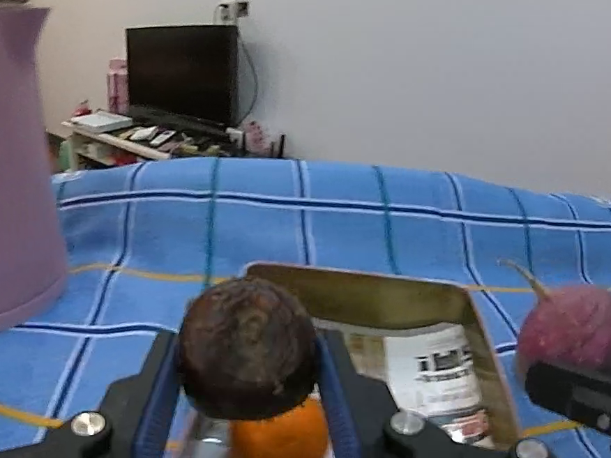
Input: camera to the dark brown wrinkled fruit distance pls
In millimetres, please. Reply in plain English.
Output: About 109 mm.
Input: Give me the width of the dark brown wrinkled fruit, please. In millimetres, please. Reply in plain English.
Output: Probably around 36 mm.
